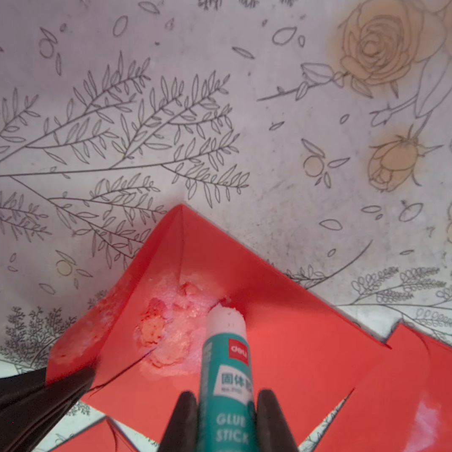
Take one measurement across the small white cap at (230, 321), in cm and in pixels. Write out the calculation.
Physical size: about 1.4 cm
Opposite edges: (207, 320), (244, 322)
Size in pixels = sqrt((244 - 207)^2 + (322 - 320)^2) = 37 px
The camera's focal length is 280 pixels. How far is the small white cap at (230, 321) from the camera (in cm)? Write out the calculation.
Depth = focal length * physical size / size in pixels = 280 * 1.4 / 37 = 10.6 cm
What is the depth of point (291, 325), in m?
0.12
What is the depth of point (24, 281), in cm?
12.4
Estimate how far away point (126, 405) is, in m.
0.14
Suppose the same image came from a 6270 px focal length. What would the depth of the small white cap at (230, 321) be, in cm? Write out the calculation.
Depth = focal length * physical size / size in pixels = 6270 * 1.4 / 37 = 237.2 cm
